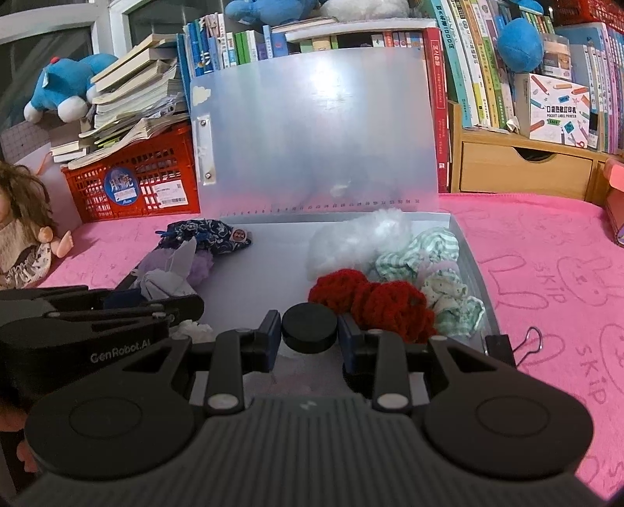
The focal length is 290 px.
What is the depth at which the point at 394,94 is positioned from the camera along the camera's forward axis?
12.53 inches

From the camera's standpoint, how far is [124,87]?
13.55 inches

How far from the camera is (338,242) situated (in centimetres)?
21.0

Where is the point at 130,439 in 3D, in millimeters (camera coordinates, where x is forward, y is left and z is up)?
(38, 34, -36)

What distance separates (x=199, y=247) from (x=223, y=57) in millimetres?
278

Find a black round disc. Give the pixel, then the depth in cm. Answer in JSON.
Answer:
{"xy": [309, 325], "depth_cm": 12.4}

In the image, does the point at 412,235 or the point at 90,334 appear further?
the point at 412,235

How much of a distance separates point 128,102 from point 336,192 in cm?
36.5

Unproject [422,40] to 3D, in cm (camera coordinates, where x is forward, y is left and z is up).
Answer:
(29.0, -14.9, 27.6)

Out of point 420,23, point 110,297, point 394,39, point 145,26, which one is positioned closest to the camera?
point 110,297

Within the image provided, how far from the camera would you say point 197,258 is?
24.7 centimetres

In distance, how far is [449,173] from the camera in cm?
35.6

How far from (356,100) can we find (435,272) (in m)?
0.255

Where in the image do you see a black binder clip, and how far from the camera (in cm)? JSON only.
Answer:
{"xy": [499, 348], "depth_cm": 12.5}

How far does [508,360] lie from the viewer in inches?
4.64

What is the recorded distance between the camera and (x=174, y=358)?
7.2 cm

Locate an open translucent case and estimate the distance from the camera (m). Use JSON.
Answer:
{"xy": [272, 249], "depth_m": 0.294}

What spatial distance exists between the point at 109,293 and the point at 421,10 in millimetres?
503

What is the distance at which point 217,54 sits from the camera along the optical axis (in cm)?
32.6

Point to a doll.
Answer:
[23, 238]

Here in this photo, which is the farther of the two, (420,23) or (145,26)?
(145,26)
